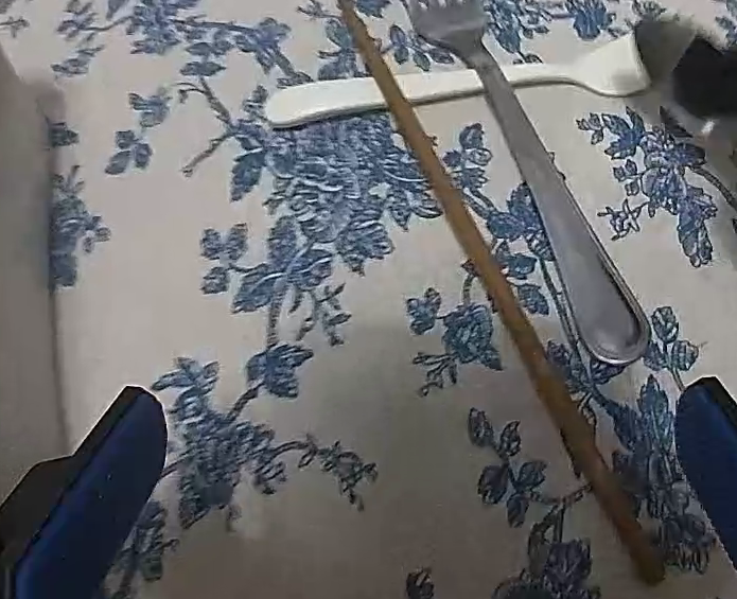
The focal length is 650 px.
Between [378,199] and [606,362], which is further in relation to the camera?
[378,199]

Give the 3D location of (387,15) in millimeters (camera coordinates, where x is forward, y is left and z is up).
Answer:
(223, -6, 103)

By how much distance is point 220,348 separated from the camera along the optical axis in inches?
6.93

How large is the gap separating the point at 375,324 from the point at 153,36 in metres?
0.15

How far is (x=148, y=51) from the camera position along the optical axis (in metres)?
0.23

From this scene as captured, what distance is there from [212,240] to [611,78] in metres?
0.14

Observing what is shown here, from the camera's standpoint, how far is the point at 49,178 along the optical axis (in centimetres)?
20.5

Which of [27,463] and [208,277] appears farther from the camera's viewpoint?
[208,277]

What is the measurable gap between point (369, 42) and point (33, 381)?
0.15 metres

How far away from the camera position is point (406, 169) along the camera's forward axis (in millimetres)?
195

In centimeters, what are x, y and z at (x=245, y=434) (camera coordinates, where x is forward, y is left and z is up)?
(16.6, 3.2, -3.5)

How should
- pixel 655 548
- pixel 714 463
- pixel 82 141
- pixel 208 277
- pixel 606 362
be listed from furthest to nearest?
pixel 82 141 → pixel 208 277 → pixel 606 362 → pixel 655 548 → pixel 714 463

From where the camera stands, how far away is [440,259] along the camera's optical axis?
0.18 metres

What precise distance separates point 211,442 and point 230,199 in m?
0.07

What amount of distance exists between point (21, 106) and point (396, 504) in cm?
16.7

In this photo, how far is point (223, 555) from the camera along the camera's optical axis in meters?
0.15

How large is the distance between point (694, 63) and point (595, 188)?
1.90 inches

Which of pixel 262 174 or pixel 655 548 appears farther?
pixel 262 174

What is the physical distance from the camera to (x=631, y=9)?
0.22 meters

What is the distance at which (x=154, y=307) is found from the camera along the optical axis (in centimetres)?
18.3

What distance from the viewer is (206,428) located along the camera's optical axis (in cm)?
16.7

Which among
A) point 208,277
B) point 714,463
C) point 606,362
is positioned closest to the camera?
point 714,463

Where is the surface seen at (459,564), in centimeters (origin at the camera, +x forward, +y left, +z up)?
(14.8, -2.1, -6.5)
